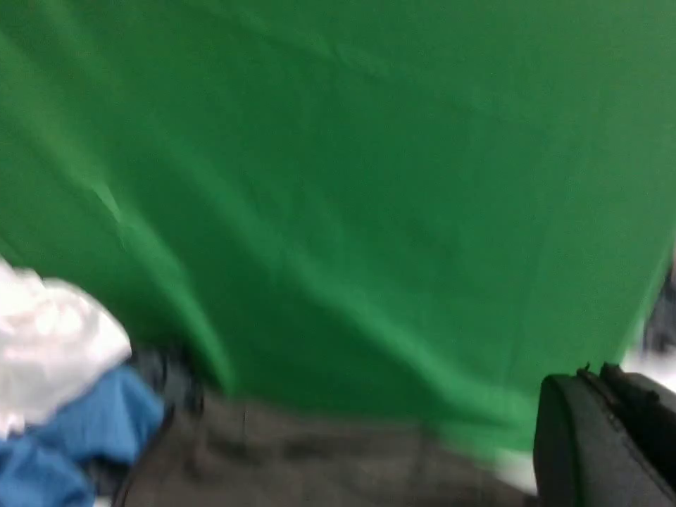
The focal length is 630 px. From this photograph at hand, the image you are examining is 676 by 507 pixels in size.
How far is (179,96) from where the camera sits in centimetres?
59.7

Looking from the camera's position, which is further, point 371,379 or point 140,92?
point 371,379

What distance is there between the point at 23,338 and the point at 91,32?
0.882ft

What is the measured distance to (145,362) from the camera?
0.626m

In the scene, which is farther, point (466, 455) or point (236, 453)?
point (466, 455)

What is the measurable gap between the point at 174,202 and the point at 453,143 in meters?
0.295

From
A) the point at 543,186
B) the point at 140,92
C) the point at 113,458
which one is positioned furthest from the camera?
the point at 543,186

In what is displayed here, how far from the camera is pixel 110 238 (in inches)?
24.46

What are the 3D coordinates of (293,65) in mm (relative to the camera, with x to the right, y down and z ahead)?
(-42, -178, 608)

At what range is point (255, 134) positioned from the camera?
625 mm

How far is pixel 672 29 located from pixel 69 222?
2.170 ft

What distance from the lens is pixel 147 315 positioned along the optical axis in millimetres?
654

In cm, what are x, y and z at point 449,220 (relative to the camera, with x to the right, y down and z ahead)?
(12.5, -3.8, 71.1)

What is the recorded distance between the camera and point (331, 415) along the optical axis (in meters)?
0.757

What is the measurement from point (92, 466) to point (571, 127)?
1.924ft

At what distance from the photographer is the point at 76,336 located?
0.546m

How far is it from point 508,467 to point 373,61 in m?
0.539

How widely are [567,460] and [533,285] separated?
707 mm

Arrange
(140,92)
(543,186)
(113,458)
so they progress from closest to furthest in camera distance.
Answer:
1. (113,458)
2. (140,92)
3. (543,186)

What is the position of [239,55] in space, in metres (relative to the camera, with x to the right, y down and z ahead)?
(-0.092, -0.183, 0.596)

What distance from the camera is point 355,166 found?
65.9 centimetres

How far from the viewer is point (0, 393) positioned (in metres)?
0.512
